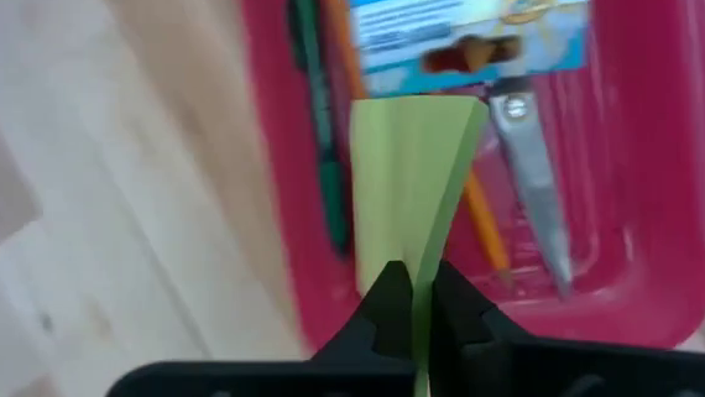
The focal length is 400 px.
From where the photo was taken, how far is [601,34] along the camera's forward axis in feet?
0.523

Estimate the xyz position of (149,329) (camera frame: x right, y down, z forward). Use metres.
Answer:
(-0.106, 0.068, 0.209)

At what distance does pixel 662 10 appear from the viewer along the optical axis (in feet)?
0.502

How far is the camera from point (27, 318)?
8.76 inches

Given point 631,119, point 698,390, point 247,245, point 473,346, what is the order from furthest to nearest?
point 247,245 → point 631,119 → point 473,346 → point 698,390

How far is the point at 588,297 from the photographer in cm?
16.3

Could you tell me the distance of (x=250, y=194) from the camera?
7.68 inches

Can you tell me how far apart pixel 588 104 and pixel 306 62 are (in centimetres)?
11.8

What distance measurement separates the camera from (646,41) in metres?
0.156

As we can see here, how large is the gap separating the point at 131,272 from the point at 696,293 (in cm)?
26.0

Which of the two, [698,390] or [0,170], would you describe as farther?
[0,170]

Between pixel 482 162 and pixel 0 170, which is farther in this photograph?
pixel 0 170

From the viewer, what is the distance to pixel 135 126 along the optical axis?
20.4 cm

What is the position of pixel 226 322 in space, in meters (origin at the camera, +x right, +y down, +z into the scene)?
(-0.063, 0.062, 0.201)

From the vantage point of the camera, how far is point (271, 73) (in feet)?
0.622

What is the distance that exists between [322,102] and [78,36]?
139 mm

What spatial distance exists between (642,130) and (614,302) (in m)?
0.071

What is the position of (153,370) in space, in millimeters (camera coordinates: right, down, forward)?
(-17, 15, 35)

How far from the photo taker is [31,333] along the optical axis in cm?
22.3

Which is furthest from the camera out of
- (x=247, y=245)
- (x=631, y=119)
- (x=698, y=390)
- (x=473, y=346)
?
(x=247, y=245)

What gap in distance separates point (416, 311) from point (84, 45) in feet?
0.717

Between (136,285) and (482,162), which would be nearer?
(482,162)

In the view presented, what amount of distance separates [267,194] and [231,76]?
5.9 centimetres
